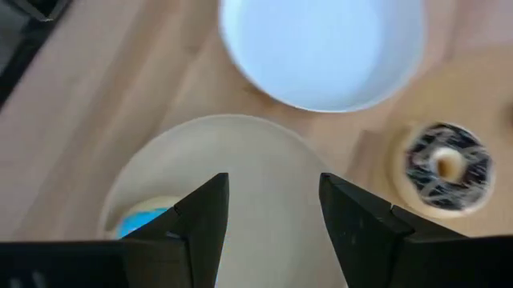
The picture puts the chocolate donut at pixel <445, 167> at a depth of 22.1 centimeters.
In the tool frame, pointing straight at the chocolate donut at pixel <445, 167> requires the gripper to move down.
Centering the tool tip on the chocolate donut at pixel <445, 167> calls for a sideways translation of 15.1 centimeters right.
